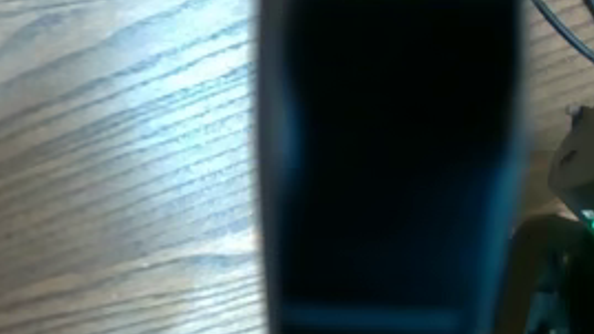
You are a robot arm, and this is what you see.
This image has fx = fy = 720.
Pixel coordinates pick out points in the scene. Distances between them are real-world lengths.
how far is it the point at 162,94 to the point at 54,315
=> roughly 0.113 meters
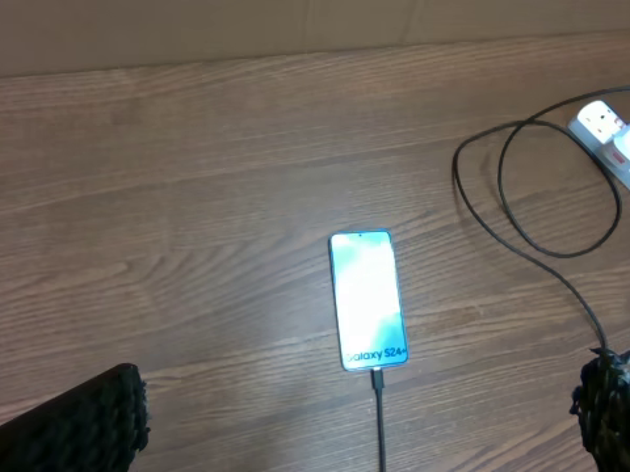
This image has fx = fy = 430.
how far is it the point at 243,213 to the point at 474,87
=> roughly 0.379 meters
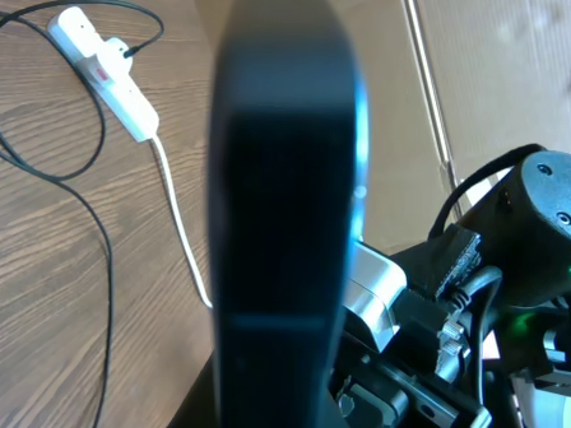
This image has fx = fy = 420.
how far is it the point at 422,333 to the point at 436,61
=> roughly 0.882 meters
